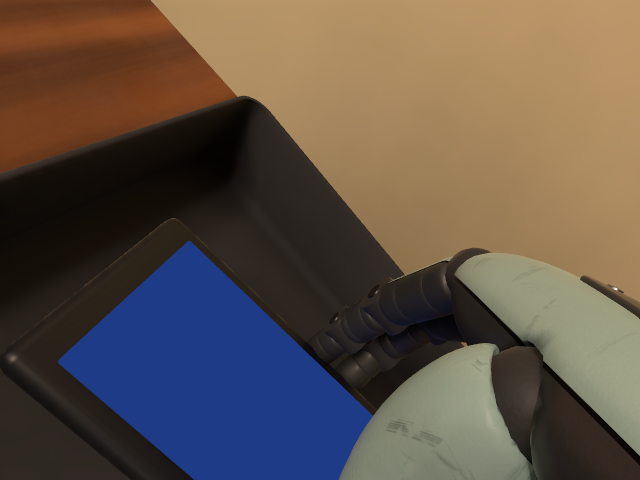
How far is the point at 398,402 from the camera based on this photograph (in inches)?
3.14

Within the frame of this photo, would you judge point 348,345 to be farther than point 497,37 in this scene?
No

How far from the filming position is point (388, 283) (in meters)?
0.148

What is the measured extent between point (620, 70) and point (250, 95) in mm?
392

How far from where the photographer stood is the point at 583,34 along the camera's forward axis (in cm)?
45.2

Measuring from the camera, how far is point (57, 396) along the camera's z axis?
11.0 cm

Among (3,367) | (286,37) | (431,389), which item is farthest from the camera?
(286,37)

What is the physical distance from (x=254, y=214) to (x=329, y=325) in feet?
0.387

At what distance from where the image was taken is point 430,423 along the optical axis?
73 millimetres

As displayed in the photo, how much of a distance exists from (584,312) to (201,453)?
95 mm

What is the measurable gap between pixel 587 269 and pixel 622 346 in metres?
0.556

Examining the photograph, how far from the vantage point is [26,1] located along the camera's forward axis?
0.243 m

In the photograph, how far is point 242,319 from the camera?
154 mm

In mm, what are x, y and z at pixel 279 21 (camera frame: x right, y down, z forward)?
(-45, -243, 546)

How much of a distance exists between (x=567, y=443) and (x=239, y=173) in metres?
0.228

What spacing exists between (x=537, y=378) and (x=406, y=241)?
556 millimetres

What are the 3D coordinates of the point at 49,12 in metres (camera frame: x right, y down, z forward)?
(-0.137, -0.115, 0.249)

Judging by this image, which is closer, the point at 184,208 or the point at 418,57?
the point at 184,208

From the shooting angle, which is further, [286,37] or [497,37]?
[286,37]

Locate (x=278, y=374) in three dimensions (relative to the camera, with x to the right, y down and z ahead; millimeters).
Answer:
(-13, 42, 152)

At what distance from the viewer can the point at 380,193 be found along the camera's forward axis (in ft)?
1.976

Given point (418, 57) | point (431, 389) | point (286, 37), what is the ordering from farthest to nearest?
point (286, 37) > point (418, 57) > point (431, 389)

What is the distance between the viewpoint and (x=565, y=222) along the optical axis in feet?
1.768
